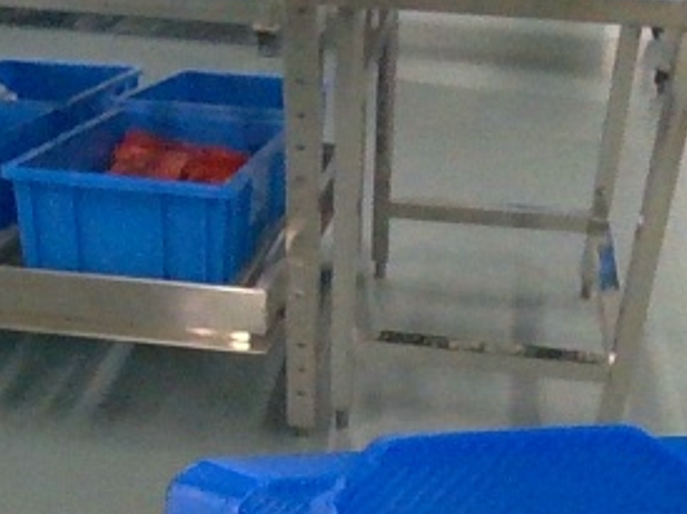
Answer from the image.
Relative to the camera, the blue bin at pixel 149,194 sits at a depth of 57.8 in.
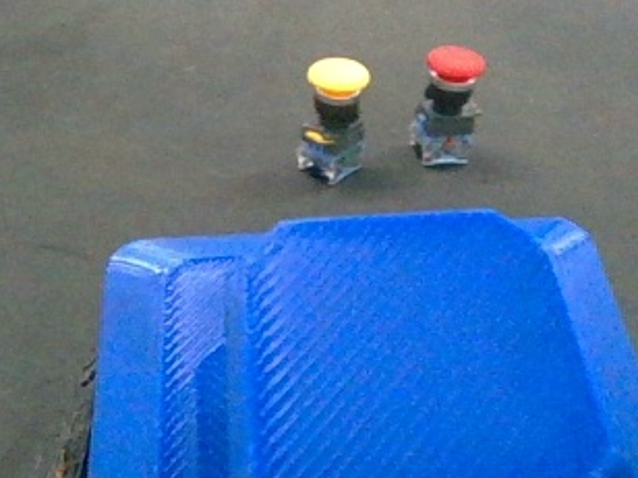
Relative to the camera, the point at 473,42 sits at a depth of 30.4 in.
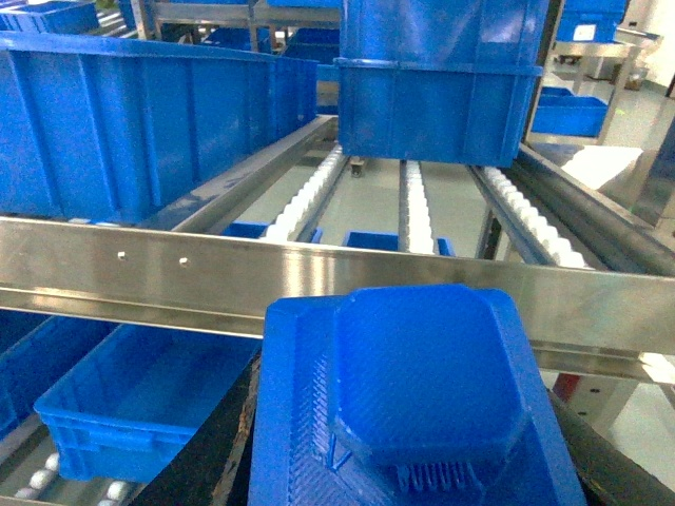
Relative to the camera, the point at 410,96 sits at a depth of 29.1 in.
